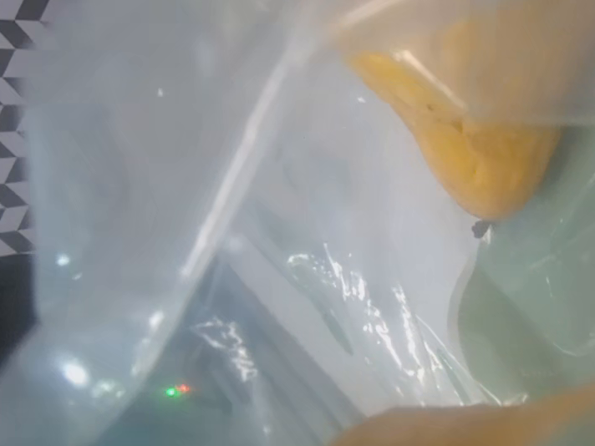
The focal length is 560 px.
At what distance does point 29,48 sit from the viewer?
0.651 meters

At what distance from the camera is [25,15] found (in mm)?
638

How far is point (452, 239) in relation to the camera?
0.560ft

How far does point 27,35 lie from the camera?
645 mm

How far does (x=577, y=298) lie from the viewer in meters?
0.130
